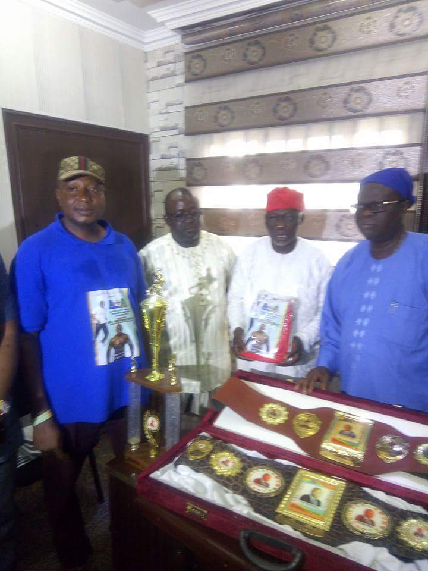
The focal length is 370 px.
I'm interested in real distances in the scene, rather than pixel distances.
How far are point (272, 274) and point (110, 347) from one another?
94cm

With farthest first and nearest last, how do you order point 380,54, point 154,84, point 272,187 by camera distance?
point 154,84
point 272,187
point 380,54

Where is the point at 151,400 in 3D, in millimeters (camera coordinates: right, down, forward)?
(-256, 470, 1499)

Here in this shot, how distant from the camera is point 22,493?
2363 millimetres

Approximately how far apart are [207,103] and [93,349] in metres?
2.19

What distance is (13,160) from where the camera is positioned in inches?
92.6

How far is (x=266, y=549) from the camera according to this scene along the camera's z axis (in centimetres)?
77

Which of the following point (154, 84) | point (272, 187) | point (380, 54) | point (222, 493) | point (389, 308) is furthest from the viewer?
point (154, 84)

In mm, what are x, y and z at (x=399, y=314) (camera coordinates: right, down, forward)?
(725, 115, 1436)

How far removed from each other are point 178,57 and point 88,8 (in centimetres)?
72

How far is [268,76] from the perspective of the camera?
2.55 meters

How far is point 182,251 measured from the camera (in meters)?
2.16

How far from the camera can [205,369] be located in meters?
2.21

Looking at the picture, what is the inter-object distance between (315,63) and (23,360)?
2.42m

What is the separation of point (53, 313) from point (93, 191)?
54 centimetres

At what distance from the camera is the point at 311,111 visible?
2402mm

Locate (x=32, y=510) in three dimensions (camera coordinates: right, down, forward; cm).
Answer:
(-109, 136, 222)

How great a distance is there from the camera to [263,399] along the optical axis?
1246 millimetres

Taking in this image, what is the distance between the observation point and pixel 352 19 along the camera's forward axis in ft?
7.22

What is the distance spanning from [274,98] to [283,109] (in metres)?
0.11

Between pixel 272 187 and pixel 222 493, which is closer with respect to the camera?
pixel 222 493

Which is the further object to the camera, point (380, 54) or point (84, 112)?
point (84, 112)

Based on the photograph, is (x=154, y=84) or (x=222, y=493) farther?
(x=154, y=84)
